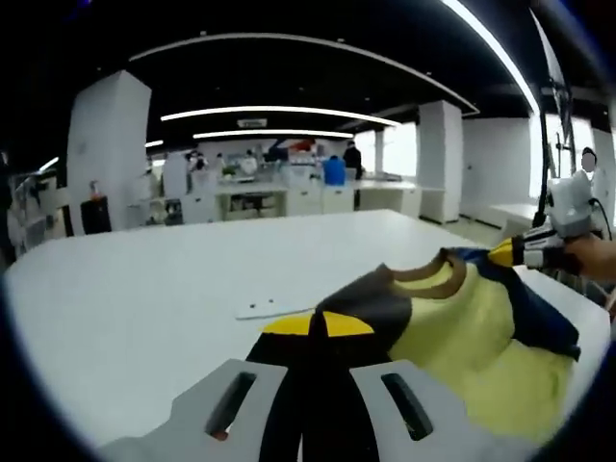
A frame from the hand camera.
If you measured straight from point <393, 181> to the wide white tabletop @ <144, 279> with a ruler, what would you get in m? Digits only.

4.13

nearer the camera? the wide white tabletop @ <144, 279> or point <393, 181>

wide white tabletop @ <144, 279>

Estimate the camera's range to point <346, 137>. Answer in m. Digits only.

5.81

